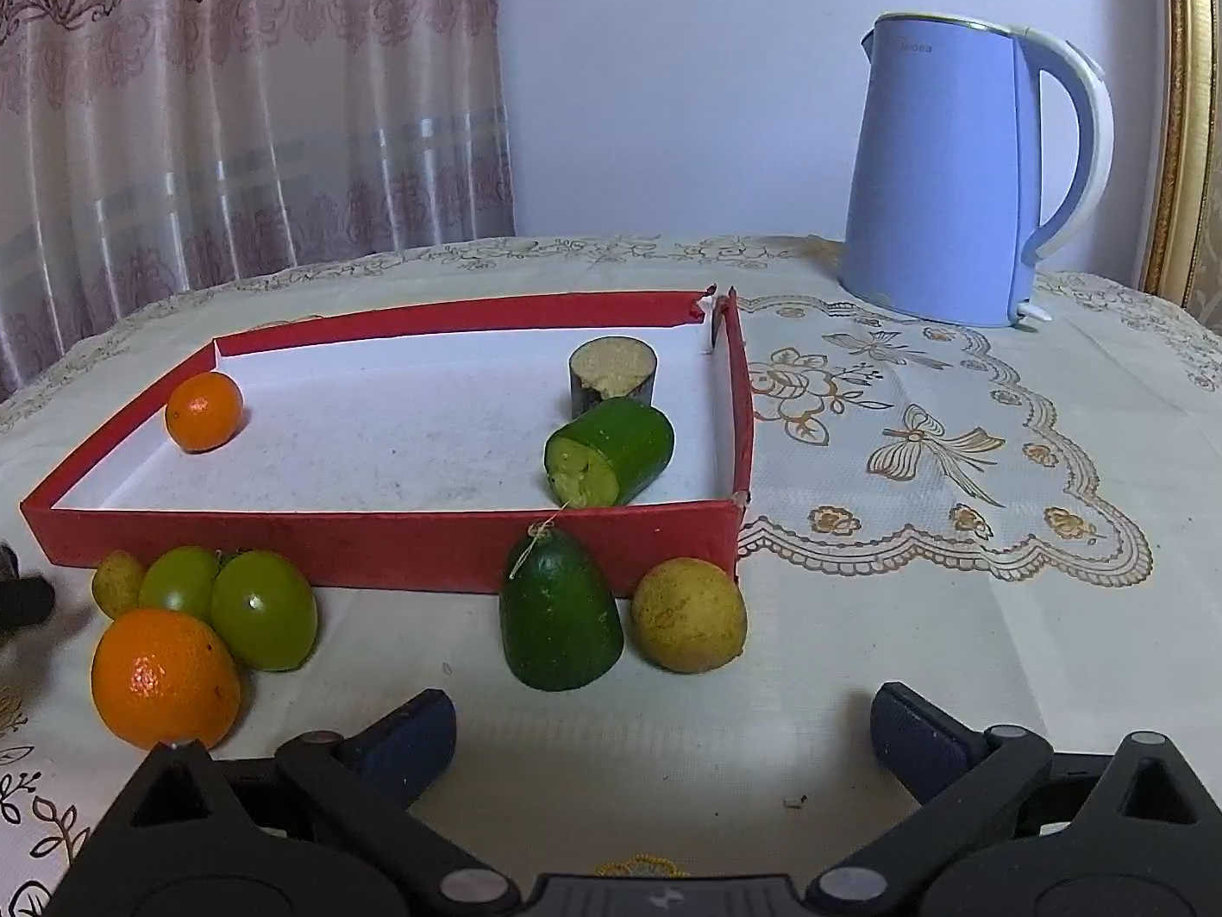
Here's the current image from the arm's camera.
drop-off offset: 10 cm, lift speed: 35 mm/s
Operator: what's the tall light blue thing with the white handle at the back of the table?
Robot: an electric kettle
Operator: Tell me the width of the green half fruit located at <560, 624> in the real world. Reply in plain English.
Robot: From the image, the width of the green half fruit located at <560, 624> is estimated at 2.8 cm.
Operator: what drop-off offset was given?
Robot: the drop-off offset is 10 cm.
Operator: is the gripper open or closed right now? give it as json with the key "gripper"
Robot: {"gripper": "open"}
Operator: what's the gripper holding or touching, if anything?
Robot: it isn't holding anything.
